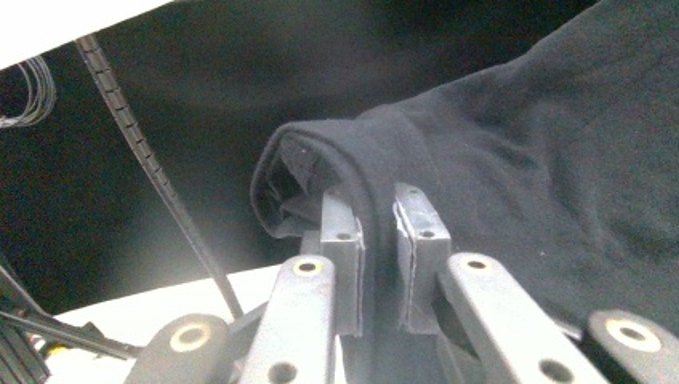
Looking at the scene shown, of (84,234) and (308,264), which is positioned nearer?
(308,264)

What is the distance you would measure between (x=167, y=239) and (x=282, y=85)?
648mm

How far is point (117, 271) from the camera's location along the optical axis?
119.5 cm

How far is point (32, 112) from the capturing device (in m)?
0.872

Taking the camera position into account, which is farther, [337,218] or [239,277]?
[239,277]

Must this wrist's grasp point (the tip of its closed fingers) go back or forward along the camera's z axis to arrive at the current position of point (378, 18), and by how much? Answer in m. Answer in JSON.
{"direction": "forward", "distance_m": 0.860}

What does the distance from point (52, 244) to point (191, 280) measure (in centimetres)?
44.3

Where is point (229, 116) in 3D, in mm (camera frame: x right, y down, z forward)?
(-323, -224, 1028)

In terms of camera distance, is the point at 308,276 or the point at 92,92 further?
the point at 92,92

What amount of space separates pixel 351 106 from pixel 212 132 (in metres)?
0.428

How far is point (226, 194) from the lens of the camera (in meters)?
1.137

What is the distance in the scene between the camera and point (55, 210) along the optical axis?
1065 millimetres

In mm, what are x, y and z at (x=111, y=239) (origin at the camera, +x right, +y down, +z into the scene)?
(-749, 157, 1138)

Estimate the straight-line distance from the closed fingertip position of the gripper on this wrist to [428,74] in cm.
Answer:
105.9

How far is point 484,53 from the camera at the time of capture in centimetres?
107.0

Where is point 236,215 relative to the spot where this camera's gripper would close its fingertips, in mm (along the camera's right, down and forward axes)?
(-356, 73, 1064)

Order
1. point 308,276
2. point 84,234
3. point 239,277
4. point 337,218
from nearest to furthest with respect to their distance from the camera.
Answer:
point 308,276 → point 337,218 → point 84,234 → point 239,277

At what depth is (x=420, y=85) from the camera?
108.0cm

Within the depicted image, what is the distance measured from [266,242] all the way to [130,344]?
1.953 feet

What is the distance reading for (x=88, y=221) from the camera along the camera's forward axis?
1.097 m

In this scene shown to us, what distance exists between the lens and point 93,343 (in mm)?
1116

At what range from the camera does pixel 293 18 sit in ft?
3.083

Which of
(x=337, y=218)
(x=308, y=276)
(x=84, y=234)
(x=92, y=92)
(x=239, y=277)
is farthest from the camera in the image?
(x=239, y=277)

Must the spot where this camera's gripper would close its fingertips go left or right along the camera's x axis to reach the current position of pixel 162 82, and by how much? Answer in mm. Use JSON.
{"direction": "left", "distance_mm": 498}

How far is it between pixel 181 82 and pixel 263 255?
637 mm

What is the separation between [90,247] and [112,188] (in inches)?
9.57

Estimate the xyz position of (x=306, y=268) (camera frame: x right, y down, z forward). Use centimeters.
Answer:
(-0.7, 1.6, 7.5)
